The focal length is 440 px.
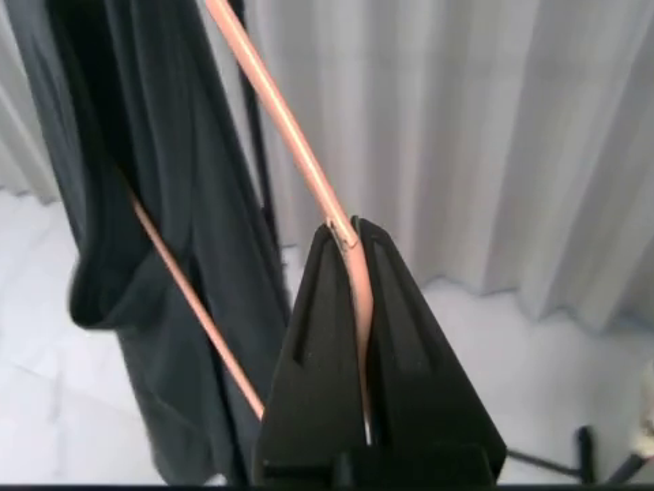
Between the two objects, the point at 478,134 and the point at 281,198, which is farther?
the point at 281,198

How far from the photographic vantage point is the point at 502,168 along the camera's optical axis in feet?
3.810

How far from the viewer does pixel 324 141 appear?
1.366 m

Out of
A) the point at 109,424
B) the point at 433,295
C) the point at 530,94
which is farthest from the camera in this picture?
the point at 433,295

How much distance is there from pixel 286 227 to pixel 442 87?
0.763 metres

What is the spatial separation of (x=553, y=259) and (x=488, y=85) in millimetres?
532

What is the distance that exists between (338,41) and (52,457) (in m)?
1.351

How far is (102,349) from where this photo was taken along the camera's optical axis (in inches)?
55.67

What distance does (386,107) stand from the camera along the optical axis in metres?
1.198

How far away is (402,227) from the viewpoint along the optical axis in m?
1.441

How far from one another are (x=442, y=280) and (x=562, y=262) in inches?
16.09

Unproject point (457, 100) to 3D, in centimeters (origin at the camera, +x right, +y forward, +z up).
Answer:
(32.7, 111.4, 36.6)

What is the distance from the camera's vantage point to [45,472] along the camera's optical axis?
1135mm

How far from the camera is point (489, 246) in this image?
52.84 inches

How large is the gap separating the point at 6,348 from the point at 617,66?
1.915 meters

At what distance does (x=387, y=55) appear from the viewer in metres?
1.093

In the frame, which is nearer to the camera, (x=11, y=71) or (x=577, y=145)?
(x=577, y=145)

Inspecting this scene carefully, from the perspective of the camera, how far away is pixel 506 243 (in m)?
1.332

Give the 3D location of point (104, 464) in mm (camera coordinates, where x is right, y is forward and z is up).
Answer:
(-596, 1144, -586)

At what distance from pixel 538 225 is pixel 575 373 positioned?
433 mm

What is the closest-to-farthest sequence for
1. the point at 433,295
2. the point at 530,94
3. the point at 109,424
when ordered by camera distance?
the point at 530,94, the point at 109,424, the point at 433,295

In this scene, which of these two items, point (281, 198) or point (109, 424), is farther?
point (281, 198)

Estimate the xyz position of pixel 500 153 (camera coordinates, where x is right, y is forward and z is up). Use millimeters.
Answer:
(447, 1144, 238)
